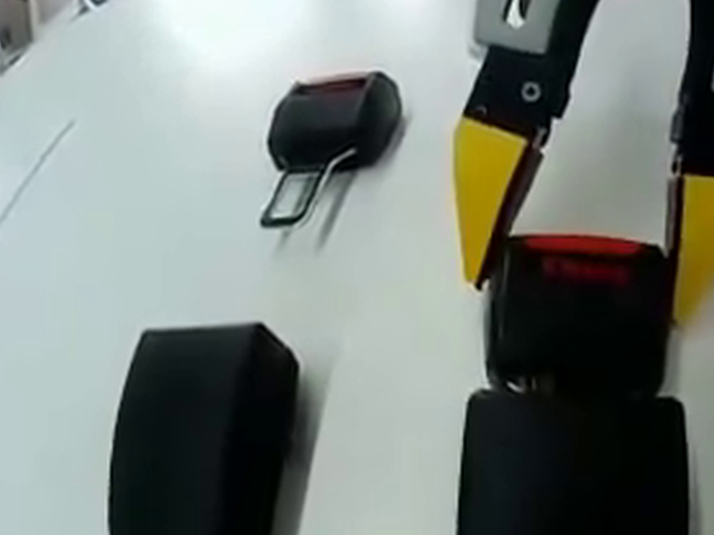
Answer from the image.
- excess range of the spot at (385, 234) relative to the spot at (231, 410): 6.5 centimetres
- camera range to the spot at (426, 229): 19.7 centimetres
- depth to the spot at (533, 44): 13.9 centimetres
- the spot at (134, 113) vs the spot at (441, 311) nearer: The spot at (441, 311)
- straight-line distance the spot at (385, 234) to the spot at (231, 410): 9.2 centimetres
